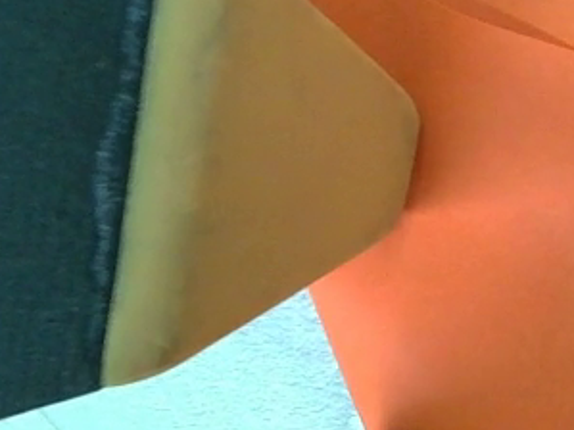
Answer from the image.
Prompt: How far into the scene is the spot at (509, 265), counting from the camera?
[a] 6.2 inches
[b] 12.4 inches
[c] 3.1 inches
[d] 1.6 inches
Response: c

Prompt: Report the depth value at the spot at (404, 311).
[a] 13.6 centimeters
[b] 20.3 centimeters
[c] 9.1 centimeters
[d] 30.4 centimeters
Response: c

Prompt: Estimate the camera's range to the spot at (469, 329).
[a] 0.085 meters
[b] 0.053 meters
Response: a

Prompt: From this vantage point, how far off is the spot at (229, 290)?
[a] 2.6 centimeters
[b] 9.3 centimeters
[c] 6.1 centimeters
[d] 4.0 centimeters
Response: c

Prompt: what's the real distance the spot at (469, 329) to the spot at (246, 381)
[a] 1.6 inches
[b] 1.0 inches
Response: a

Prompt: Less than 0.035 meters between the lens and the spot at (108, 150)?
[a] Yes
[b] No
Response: b

